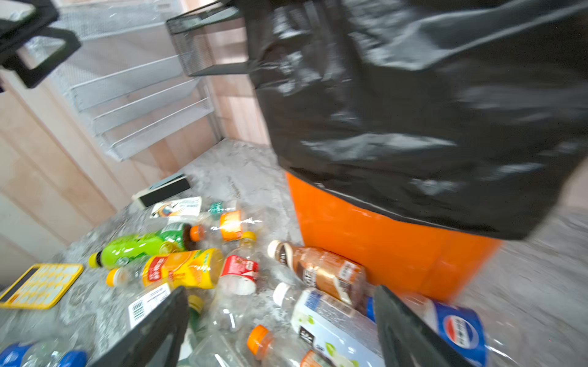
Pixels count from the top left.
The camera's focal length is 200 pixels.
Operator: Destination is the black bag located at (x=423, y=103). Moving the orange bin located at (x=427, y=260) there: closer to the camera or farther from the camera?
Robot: closer
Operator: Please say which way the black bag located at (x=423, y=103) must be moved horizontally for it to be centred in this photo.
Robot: left
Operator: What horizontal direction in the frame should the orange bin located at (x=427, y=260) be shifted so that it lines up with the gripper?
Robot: left
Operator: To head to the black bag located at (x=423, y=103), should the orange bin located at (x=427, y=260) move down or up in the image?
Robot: up
